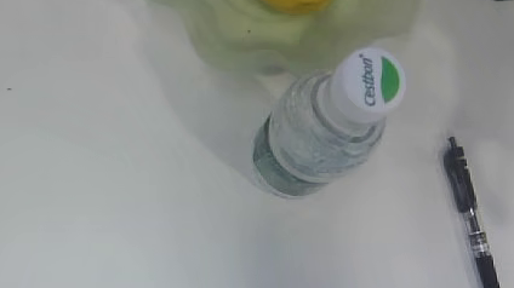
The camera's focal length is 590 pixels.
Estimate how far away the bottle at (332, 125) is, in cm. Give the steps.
Real size: about 5.7 cm
Edges: (303, 77), (357, 166)
Size in pixels = sqrt((357 - 303)^2 + (166 - 77)^2) = 104 px
Distance = focal length * real size / size in pixels = 590 * 5.7 / 104 = 32.3 cm
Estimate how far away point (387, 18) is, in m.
0.419
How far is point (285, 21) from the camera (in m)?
0.448
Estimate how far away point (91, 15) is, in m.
0.423
